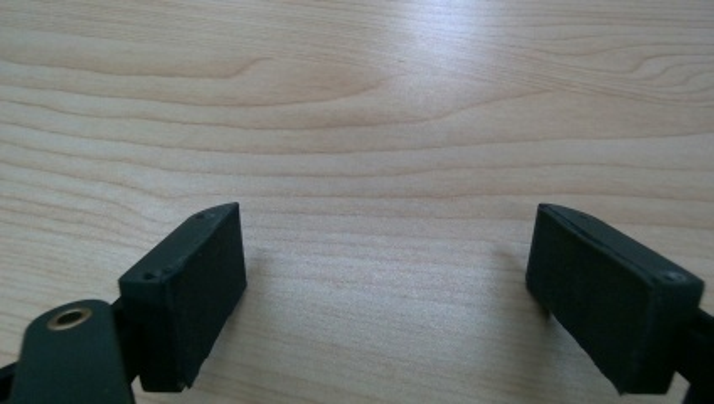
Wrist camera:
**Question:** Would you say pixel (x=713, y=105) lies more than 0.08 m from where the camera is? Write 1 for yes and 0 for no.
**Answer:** 1

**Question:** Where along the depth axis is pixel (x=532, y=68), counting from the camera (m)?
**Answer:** 0.143 m, roughly.

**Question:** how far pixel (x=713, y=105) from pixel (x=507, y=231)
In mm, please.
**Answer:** That's roughly 99 mm.

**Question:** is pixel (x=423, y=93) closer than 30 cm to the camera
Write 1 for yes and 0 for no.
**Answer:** 1

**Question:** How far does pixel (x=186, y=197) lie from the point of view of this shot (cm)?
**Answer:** It's roughly 11.5 cm from the lens.

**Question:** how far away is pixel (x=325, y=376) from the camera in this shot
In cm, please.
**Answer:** It's about 9.1 cm away.

